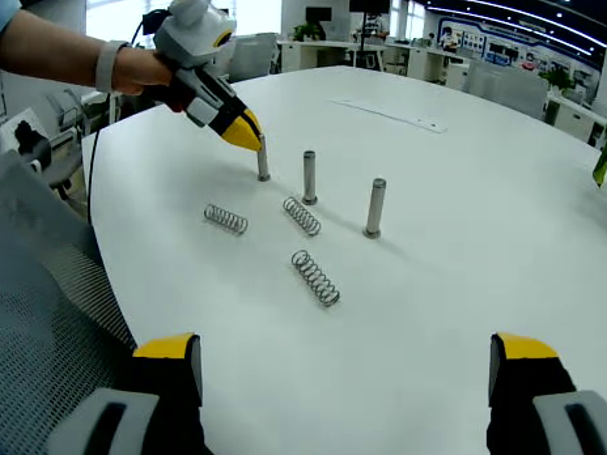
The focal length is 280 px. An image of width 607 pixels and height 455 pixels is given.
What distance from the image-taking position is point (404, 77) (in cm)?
100.8

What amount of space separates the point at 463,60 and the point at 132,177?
17.580 ft

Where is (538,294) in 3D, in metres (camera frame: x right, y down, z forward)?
(0.218, 0.070, 0.186)

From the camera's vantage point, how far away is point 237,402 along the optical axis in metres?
0.15

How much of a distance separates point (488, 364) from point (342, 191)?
24.5 cm

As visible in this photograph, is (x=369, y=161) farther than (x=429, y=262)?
Yes

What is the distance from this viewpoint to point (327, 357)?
17.4 cm

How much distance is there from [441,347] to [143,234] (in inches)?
12.17

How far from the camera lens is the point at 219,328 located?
193 millimetres

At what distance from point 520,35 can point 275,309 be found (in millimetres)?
7886

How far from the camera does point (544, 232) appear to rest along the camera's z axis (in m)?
0.25

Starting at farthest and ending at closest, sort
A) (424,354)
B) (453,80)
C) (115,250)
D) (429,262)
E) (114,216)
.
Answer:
(453,80), (114,216), (115,250), (429,262), (424,354)

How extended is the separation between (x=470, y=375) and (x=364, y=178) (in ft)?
0.88

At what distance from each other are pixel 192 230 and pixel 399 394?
0.24 meters

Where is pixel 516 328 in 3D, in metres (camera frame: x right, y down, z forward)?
(0.170, 0.089, 0.167)

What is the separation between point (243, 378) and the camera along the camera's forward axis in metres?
0.16

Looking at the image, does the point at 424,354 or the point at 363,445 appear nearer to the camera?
the point at 363,445

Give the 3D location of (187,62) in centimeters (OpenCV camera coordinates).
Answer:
(-12.6, -16.4, 22.9)

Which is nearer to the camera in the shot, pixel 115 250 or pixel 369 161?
pixel 115 250

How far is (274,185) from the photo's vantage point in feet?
1.13

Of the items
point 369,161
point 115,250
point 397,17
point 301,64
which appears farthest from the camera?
point 397,17

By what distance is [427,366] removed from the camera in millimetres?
160

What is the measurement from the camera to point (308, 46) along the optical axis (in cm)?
345.1
